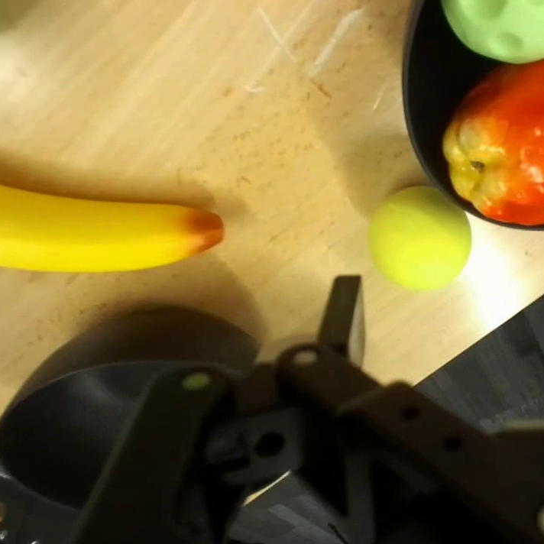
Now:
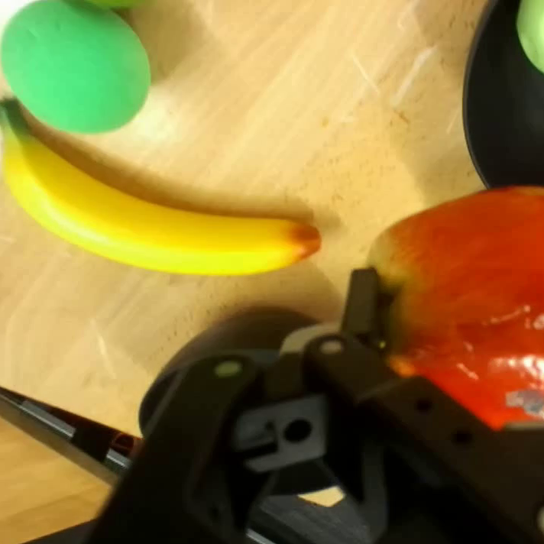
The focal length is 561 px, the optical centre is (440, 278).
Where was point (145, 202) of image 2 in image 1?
out of view
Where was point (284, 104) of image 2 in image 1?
[175, 67]
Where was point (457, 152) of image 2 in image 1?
[384, 131]
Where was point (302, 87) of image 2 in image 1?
[199, 47]
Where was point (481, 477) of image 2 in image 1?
on the gripper
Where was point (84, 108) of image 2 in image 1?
out of view
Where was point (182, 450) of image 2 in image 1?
on the gripper
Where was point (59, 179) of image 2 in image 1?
out of view
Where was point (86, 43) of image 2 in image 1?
out of view
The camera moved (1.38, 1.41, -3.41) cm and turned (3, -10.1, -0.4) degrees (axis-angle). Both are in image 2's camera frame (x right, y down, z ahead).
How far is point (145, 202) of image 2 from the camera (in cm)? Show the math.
In image 1: out of view, so can't triangulate
Depth ≈ 33.7 cm
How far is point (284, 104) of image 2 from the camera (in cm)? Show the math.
In image 1: (175, 67)
Lens distortion: small
With the camera's turn undone = (175, 67) rotated by (-3, 10.1, 0.4) degrees = (292, 111)
Disparity in x = 292 - 284 = 8 px, too small to triangulate
Depth ≈ 31.6 cm
